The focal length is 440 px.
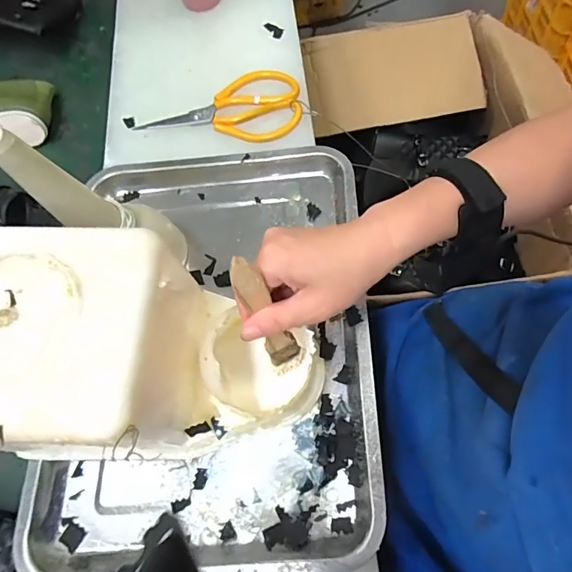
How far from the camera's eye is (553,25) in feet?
3.918

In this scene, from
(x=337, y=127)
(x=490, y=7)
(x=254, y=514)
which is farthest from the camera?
(x=490, y=7)

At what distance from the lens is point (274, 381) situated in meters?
0.364

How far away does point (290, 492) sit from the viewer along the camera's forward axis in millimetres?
372

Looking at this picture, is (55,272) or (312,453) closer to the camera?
(55,272)

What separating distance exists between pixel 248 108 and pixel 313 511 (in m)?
0.429

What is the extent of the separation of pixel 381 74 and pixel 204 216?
46.2cm

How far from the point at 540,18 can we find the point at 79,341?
1618 millimetres

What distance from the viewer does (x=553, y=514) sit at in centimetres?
23.6

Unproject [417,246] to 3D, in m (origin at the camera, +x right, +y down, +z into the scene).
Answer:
(0.091, -0.027, 0.288)

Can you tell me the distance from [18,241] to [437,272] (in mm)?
283

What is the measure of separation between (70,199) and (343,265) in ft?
0.717

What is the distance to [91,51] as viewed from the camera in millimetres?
681

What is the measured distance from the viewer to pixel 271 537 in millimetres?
360

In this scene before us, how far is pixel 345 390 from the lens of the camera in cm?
39.3

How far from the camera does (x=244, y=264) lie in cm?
26.5

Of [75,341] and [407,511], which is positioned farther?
[407,511]

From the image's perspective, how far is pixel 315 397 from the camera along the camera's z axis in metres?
0.386

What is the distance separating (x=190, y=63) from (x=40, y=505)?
503 millimetres

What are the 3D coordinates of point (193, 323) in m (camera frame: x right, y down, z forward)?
(-0.072, 0.030, 0.376)

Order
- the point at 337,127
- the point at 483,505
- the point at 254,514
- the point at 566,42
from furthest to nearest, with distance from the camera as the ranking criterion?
the point at 566,42 > the point at 337,127 > the point at 254,514 > the point at 483,505

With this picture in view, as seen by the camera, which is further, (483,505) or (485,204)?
(483,505)

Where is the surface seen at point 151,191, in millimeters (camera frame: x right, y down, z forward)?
(-142, -105, 510)
